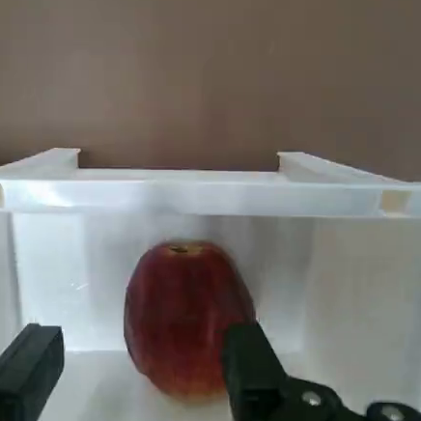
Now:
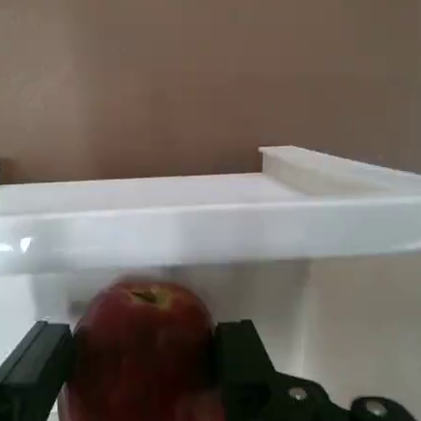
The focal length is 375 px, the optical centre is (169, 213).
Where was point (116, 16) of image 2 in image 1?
[174, 55]
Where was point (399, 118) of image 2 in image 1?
[387, 141]
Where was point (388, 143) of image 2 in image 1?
[378, 160]
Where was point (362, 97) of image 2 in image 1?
[358, 123]
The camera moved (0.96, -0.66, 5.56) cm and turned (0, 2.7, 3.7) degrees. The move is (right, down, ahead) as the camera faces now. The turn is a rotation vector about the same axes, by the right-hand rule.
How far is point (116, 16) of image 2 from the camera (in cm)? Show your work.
Match in image 1: (174, 55)
Lens distortion: small
With the camera's turn undone = (174, 55) rotated by (0, -2.7, -3.7) degrees = (146, 55)
Parallax in y = 55 - 16 = 39 px
Pixels from centre = 55 - 213 = -158 px
Depth = (focal length · move down - pixels from centre · move ahead) / parallax = (375 · (-0.66) - (-158) · 5.56) / 39 = (-247.5 - (-878.48)) / 39 = 630.98 / 39 = 16.2 cm
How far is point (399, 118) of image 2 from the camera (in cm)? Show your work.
Match in image 1: (387, 141)
Lens distortion: small
With the camera's turn undone = (387, 141) rotated by (0, -2.7, -3.7) degrees = (359, 130)
Parallax in x = 359 - 399 = -40 px
Pixels from centre = 359 - 169 = 190 px
Depth = (focal length · move right - pixels from centre · move ahead) / parallax = (375 · 0.96 - 190 · 5.56) / (-40) = (360 - 1056.4) / (-40) = -696.4 / (-40) = 17.4 cm
